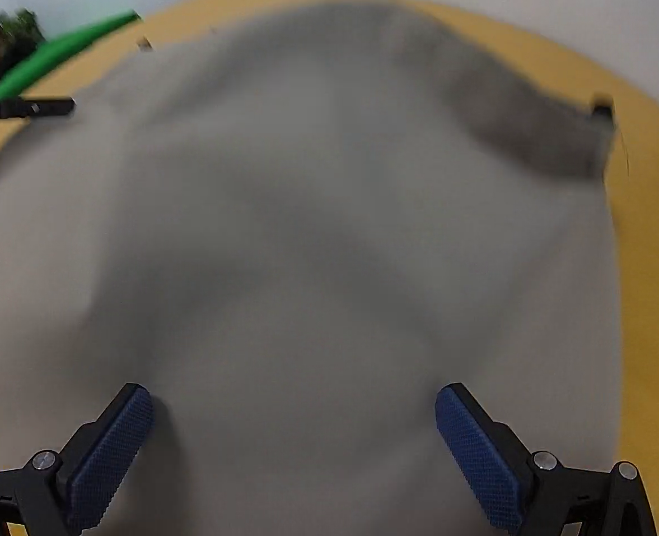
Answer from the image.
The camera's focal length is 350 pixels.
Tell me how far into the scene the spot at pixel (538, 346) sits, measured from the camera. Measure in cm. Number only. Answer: 14.2
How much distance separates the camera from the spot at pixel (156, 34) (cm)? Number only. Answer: 52.7
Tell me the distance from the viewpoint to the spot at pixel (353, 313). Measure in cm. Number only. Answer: 14.8
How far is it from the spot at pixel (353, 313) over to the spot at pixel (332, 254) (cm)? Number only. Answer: 2.9
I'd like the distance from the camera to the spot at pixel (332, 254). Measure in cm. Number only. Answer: 15.9
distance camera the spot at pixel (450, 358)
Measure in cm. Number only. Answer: 14.1
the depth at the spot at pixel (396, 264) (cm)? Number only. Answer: 15.7
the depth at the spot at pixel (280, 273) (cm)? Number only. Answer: 15.5
